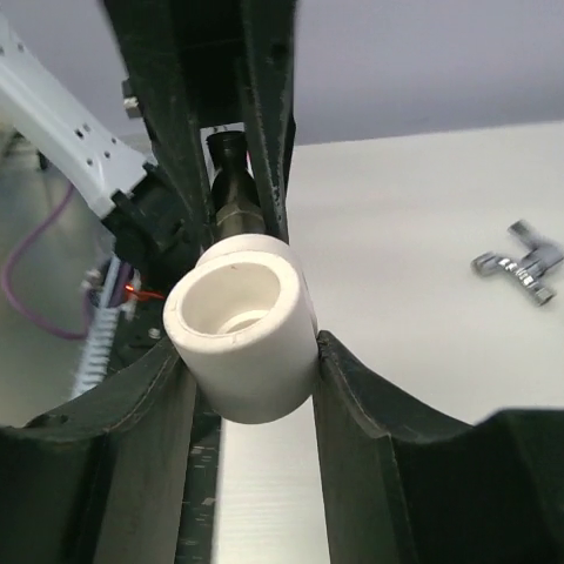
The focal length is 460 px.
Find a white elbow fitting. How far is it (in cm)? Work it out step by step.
Pixel: (262, 328)
Endpoints: (188, 367), (308, 295)
Size in the image = √((308 − 188)² + (367 − 295)²) = 140 px
True size ≈ 3.5 cm
Distance from the camera = focal length × true size / size in the image = 460 × 3.5 / 140 = 11.5 cm
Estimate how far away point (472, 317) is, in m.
0.48
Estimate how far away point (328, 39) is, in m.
0.64
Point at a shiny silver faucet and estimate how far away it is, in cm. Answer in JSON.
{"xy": [525, 270], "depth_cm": 48.2}
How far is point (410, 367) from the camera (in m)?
0.45
